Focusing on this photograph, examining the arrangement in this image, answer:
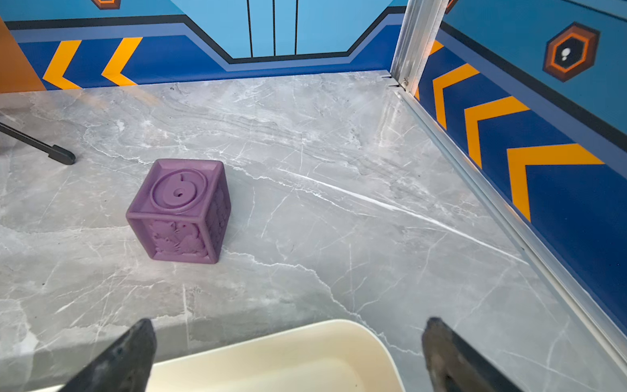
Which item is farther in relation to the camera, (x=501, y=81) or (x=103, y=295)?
(x=501, y=81)

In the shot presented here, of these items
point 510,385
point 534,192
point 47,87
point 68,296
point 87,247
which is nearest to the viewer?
point 510,385

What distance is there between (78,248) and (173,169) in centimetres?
10.5

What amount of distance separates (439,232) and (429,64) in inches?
12.28

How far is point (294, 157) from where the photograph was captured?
30.2cm

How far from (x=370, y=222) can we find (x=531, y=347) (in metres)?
0.13

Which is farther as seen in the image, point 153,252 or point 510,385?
point 153,252

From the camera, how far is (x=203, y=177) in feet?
0.65

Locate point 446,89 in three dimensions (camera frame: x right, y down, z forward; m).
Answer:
(0.199, -0.152, 0.423)

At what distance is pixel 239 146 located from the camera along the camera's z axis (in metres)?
0.30

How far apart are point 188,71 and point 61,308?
1.135 ft

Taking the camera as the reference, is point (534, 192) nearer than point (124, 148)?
No

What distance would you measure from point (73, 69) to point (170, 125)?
0.678ft

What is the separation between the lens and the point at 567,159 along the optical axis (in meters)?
0.29

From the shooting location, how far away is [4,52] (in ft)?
1.06

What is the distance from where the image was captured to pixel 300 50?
1.411 feet

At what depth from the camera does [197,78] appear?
0.42m

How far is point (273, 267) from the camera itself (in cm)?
21.8

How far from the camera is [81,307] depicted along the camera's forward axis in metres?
0.18

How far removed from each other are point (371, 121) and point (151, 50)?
0.34m

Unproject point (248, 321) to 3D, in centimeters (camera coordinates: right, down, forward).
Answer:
(-4.7, 8.2, 19.2)

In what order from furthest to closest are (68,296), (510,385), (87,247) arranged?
(87,247), (68,296), (510,385)

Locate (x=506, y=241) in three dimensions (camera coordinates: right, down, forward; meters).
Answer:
(0.166, 0.036, 0.255)
